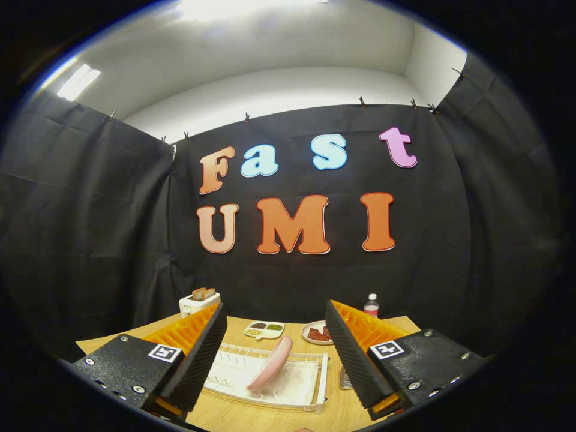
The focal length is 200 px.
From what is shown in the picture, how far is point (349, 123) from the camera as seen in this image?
0.987 meters

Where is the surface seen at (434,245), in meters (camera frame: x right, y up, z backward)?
(0.689, -0.144, -0.720)

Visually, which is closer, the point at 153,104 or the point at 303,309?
the point at 303,309

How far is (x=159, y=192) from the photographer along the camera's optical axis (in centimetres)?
106.1

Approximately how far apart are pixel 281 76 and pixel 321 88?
577 mm

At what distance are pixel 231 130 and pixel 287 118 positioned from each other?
38.2 cm

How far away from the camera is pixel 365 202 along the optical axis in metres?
0.844

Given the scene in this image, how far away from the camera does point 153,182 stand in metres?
1.021

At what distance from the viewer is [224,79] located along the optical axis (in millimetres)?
1759

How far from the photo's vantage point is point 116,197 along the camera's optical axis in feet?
2.482

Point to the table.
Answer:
(250,419)

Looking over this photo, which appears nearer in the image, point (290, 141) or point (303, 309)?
point (303, 309)

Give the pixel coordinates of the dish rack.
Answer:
[298,401]

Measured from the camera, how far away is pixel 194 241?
39.90 inches

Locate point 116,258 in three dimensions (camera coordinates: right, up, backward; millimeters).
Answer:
(-871, -238, -693)

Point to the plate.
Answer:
(271,362)

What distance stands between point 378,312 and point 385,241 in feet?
1.231

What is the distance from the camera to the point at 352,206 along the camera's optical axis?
2.800ft

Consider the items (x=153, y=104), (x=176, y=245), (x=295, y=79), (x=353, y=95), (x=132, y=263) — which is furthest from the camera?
(x=153, y=104)

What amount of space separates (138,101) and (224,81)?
1480 millimetres
